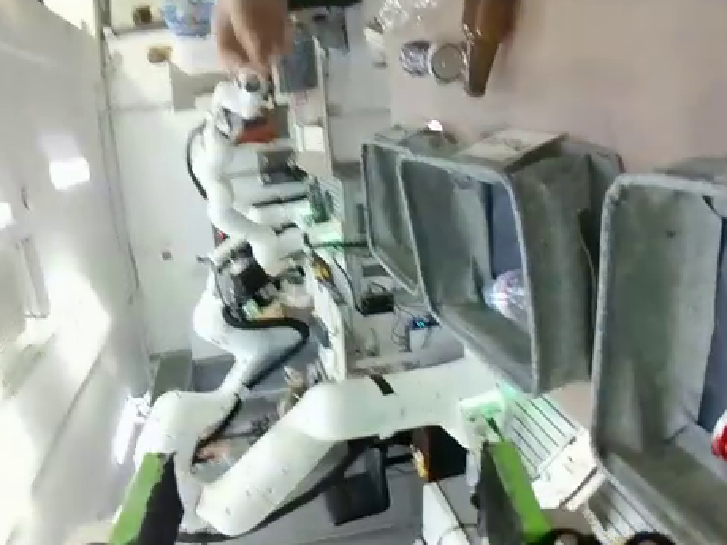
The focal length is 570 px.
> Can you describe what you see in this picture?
A sideways view of a bright workspace shows white robot arms, grey fabric bins on a pale surface with a few items near them, and a person's hand at the top.
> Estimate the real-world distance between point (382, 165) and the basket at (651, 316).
Around 0.71 m
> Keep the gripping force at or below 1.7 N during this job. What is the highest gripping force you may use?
1.7 N
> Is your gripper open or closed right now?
The gripper is open, with its two green-tipped fingers spread apart.
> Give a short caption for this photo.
White robot arms beside grey bins
